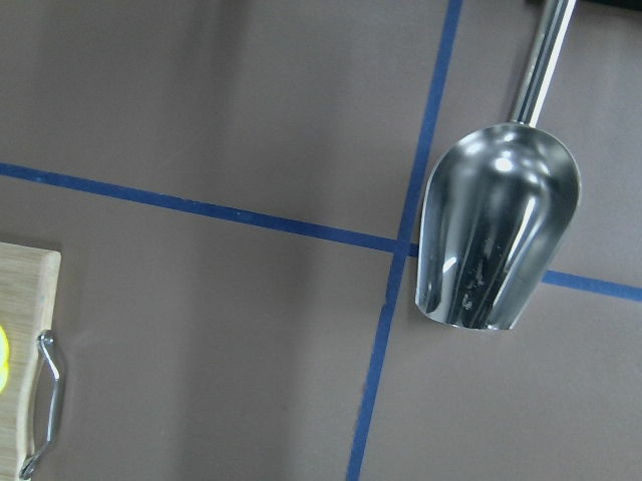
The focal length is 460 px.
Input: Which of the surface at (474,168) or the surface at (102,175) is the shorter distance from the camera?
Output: the surface at (474,168)
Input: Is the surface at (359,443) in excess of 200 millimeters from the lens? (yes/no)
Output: yes
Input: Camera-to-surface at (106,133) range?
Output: 362 millimeters
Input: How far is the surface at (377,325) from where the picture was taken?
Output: 354 millimeters
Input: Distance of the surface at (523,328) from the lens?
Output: 347 millimeters
